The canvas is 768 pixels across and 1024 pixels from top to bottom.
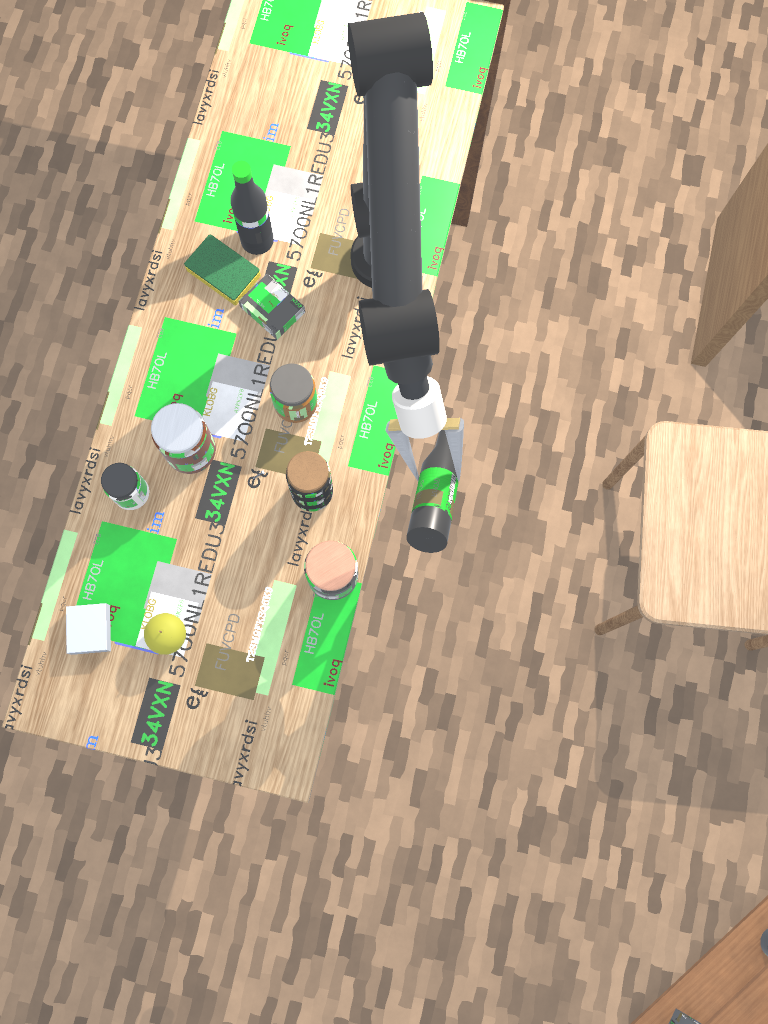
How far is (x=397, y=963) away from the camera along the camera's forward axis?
2351 millimetres

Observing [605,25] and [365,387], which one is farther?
[605,25]

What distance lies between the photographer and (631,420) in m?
2.65

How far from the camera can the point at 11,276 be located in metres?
2.71

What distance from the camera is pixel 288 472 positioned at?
1575 mm

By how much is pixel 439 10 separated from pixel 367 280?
59.0cm

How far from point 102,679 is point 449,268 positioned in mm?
1580

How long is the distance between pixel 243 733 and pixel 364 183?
88.6 cm

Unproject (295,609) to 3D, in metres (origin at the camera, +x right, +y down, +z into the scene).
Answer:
(-0.147, 0.162, 1.668)

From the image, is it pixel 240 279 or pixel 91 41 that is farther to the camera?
pixel 91 41

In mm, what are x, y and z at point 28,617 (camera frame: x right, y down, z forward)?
(-893, 265, 2514)

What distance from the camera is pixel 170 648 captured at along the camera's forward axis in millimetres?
1603

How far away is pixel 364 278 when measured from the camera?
5.801 feet

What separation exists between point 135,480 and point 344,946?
4.398 feet

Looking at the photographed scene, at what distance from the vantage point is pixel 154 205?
9.073 feet

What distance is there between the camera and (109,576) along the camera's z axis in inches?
65.97

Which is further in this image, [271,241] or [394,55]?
[271,241]
